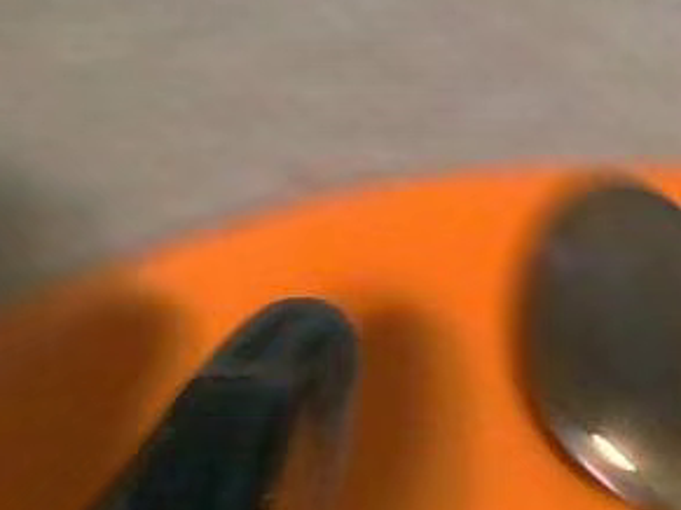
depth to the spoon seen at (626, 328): 0.165 m
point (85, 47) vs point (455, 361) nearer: point (455, 361)
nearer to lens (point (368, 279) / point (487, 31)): point (368, 279)
